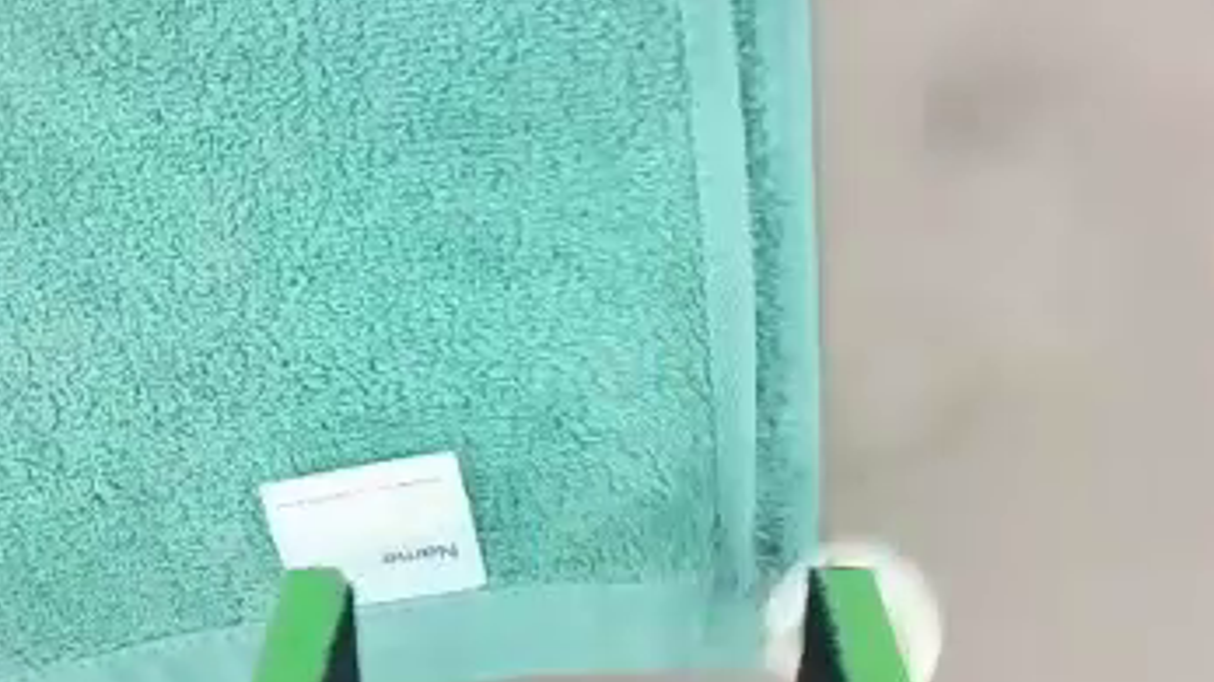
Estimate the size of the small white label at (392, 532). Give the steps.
Real span ~ 3.5 cm
Edges: (282, 553), (471, 518)
Span in the image = sqrt((471 - 282)**2 + (553 - 518)**2) = 192 px
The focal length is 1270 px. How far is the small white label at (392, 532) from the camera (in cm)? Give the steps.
Distance from the camera = focal length * real span / span in the image = 1270 * 3.5 / 192 = 23.2 cm
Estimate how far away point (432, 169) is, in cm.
20.0
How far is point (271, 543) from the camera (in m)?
0.220
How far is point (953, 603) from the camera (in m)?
0.232
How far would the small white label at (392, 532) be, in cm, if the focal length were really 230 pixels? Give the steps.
Distance from the camera = focal length * real span / span in the image = 230 * 3.5 / 192 = 4.2 cm
